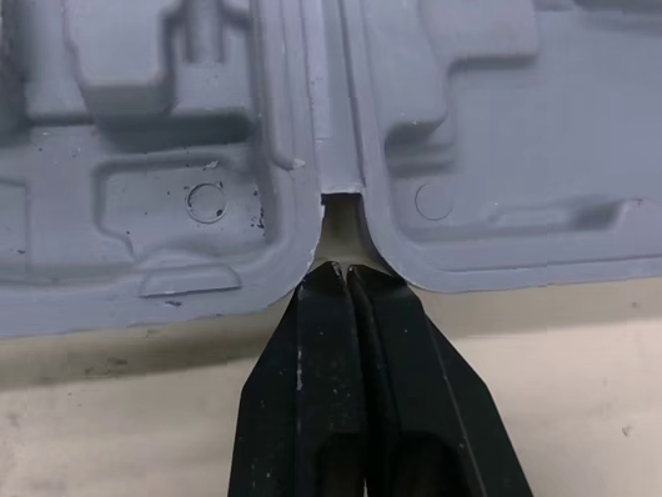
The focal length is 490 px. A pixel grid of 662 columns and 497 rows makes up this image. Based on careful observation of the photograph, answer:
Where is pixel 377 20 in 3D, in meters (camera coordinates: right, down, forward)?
(0.009, -0.045, 0.096)

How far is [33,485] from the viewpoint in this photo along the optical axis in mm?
97

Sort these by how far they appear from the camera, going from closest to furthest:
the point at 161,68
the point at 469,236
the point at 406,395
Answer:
the point at 406,395 → the point at 161,68 → the point at 469,236

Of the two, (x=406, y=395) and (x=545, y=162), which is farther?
(x=545, y=162)

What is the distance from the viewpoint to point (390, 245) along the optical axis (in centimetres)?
8.7

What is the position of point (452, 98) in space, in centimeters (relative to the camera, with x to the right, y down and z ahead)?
(2.8, -3.5, 11.5)

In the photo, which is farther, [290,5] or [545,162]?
[545,162]

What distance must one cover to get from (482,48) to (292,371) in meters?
0.087

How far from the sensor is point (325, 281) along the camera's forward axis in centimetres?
8.2

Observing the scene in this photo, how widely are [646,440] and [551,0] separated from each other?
0.109 m

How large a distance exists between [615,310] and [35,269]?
0.428 feet

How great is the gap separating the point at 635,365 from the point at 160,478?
11.2 centimetres

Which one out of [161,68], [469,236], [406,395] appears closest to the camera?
[406,395]

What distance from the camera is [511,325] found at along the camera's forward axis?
0.115m

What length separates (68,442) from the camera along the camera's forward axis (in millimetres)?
99

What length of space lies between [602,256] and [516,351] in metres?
0.031

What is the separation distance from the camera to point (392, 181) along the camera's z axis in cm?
10.9

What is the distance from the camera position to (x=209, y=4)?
9.5 cm

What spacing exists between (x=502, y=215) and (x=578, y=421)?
0.166ft

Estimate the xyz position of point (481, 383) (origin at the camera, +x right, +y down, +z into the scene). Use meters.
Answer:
(0.020, 0.018, 0.067)

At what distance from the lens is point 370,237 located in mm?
89

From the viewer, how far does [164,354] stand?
4.08 inches

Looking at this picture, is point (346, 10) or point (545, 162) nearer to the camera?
point (346, 10)
